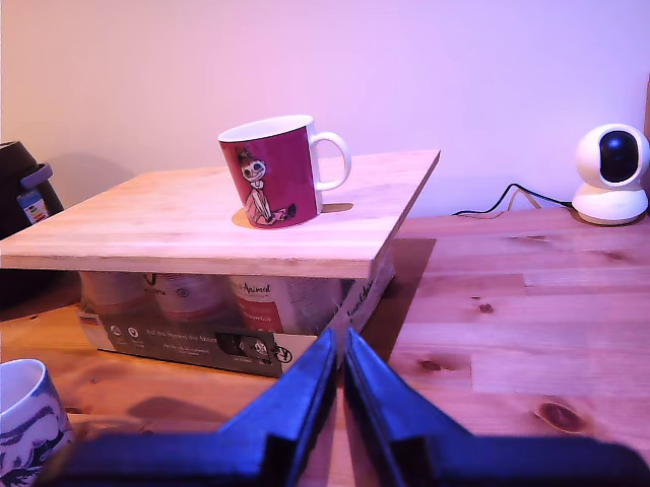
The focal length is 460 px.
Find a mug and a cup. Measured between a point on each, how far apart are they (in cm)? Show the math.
Mug: pixel (271, 156), depth ~ 37.4 cm
Cup: pixel (35, 426), depth ~ 30.1 cm
Gap in the image plane ~ 23.9 cm
Depth gap = 37.4 - 30.1 = 7.3 cm
Straight-line distance = sqrt(gap in the image plane**2 + depth gap**2) = sqrt(23.9**2 + 7.3**2) = 25.0 cm
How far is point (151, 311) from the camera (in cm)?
47.2
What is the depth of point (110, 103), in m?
0.773
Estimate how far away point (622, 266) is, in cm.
50.6
